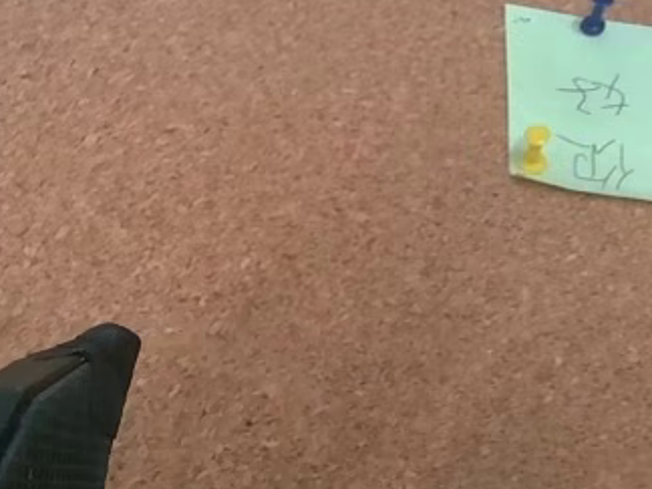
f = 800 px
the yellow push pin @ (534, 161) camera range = 0.215 metres
